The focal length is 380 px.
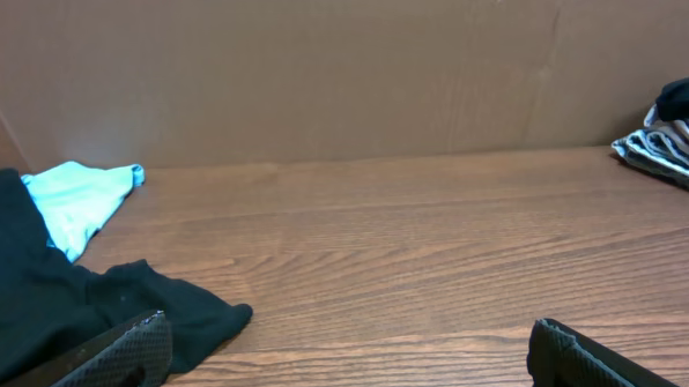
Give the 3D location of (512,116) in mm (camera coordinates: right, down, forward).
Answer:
(281, -129, 620)

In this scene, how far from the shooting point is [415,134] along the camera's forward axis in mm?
617

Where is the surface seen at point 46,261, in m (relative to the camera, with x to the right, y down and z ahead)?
(-0.287, 0.066, 0.364)

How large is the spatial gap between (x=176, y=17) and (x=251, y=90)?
12.9 cm

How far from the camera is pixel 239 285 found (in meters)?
0.358

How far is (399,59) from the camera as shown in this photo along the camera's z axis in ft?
1.802

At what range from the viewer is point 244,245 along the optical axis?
41.5 centimetres

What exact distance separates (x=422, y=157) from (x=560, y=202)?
21.9cm

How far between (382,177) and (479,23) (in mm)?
260

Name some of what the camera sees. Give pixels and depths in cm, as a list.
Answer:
- brown cardboard wall [327,71]: 54.7 cm

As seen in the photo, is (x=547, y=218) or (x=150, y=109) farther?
(x=150, y=109)

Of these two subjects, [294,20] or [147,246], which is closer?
[147,246]

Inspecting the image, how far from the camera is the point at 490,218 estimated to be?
452 mm

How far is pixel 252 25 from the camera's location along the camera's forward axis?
0.506m

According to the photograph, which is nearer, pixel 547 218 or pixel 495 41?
pixel 547 218

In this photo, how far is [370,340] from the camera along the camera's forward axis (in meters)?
0.298

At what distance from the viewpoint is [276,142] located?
23.71 inches

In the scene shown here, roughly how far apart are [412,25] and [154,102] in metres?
0.385
